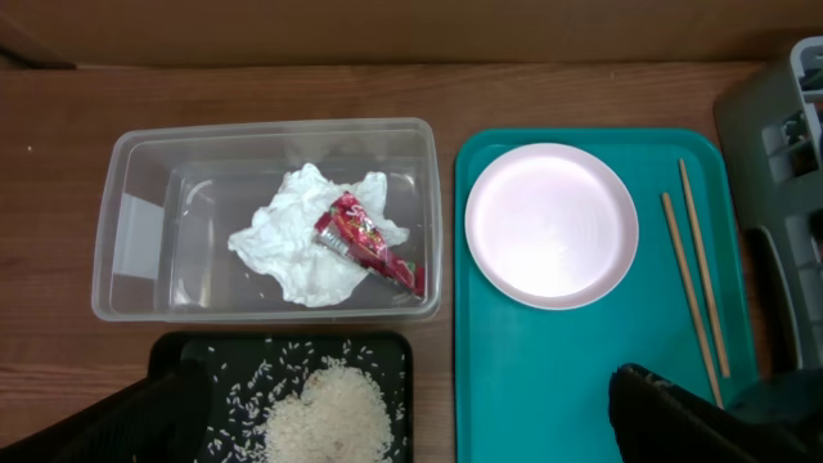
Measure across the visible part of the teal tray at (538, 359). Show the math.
Actual size ≈ 30.5 cm
Edge pixels: (455, 295), (743, 295)
Apparent size = 743 - 455 = 288 px
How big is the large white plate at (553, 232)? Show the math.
Actual size ≈ 18.8 cm
Edge pixels: (466, 226), (638, 226)
Apparent size = 638 - 466 = 172 px
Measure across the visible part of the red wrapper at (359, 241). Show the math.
Actual size ≈ 11.3 cm
Edge pixels: (329, 211), (404, 287)
Apparent size = √((404 - 329)² + (287 - 211)²) = 107 px
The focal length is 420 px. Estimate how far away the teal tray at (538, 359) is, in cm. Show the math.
Distance = focal length · actual size / apparent size = 420 · 30.5 / 288 = 44.5 cm
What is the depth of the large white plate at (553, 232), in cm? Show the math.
Distance = focal length · actual size / apparent size = 420 · 18.8 / 172 = 45.9 cm
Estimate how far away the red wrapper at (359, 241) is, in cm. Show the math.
Distance = focal length · actual size / apparent size = 420 · 11.3 / 107 = 44.4 cm
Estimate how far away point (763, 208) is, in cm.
43.7
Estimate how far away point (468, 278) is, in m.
0.47
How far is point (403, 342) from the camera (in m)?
0.45
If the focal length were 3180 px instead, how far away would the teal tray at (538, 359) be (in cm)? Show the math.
Distance = focal length · actual size / apparent size = 3180 · 30.5 / 288 = 336.8 cm
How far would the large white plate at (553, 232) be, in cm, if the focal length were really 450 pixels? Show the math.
Distance = focal length · actual size / apparent size = 450 · 18.8 / 172 = 49.2 cm
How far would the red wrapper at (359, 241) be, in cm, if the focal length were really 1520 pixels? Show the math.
Distance = focal length · actual size / apparent size = 1520 · 11.3 / 107 = 160.5 cm
